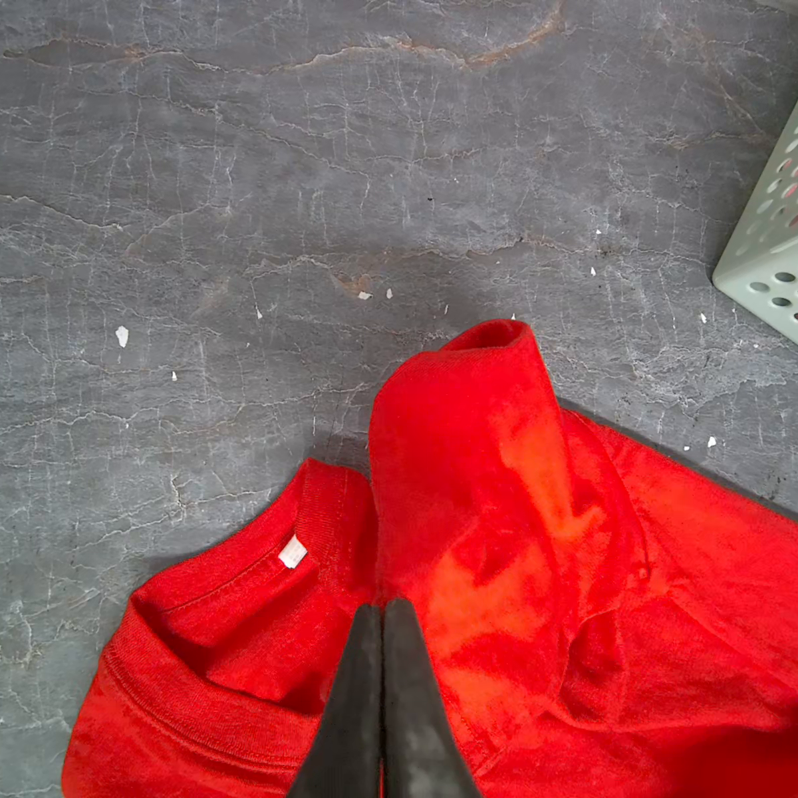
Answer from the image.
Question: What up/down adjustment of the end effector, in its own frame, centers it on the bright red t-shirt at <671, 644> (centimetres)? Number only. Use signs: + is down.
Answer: +13.4

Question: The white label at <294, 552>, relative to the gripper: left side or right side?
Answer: left

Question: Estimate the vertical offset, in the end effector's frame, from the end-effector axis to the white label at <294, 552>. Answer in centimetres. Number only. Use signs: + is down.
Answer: +8.1

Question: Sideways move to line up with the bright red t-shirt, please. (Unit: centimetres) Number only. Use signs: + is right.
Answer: +15.3

